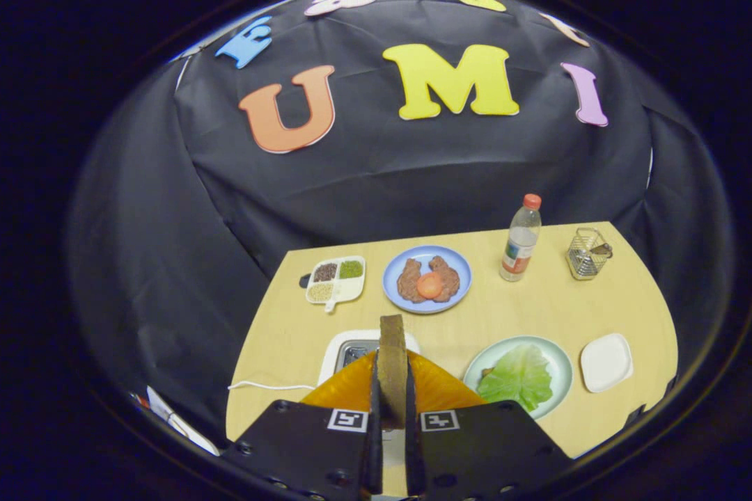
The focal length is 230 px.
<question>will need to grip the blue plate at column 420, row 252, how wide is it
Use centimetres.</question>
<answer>20.4 centimeters</answer>
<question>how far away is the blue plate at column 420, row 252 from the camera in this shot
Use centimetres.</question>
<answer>57.8 centimeters</answer>
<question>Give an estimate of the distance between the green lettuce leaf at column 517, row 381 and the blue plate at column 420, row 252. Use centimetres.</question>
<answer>41.7 centimeters</answer>
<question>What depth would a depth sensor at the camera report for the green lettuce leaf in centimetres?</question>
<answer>27.8 centimeters</answer>
